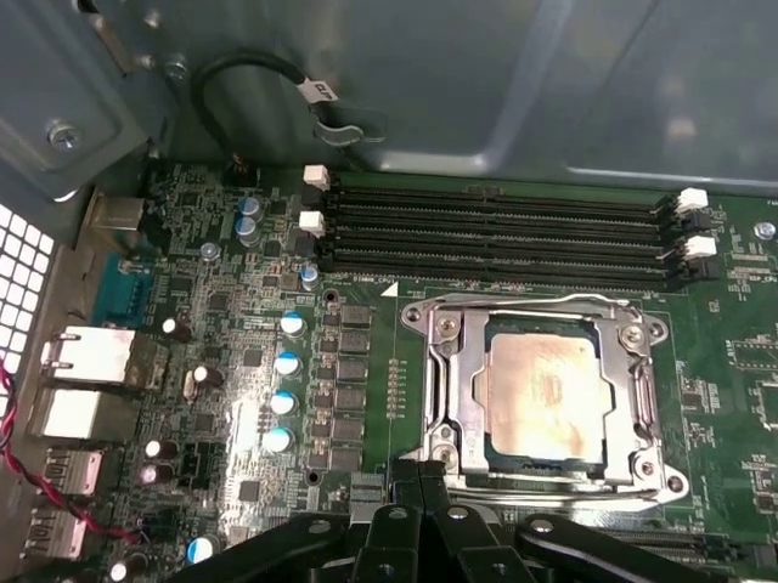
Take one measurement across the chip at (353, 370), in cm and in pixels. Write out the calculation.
Real span ≈ 1.1 cm
Opposite edges: (337, 370), (367, 370)
Span in pixels = 367 - 337 = 30 px
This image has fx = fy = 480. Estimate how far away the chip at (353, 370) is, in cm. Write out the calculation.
Distance from the camera = focal length * real span / span in pixels = 480 * 1.1 / 30 = 17.6 cm
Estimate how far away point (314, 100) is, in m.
0.17
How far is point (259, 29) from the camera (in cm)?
14.4
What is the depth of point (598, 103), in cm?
16.3
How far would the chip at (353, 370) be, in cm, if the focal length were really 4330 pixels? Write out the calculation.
Distance from the camera = focal length * real span / span in pixels = 4330 * 1.1 / 30 = 158.8 cm
